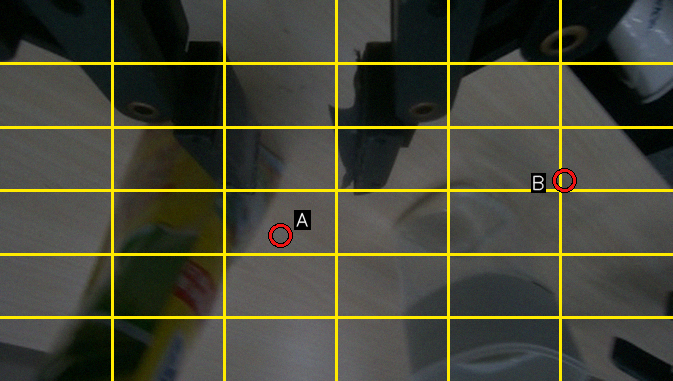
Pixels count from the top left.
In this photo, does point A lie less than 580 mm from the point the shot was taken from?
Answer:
Yes
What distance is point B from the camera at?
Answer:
226 mm
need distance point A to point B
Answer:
200 mm
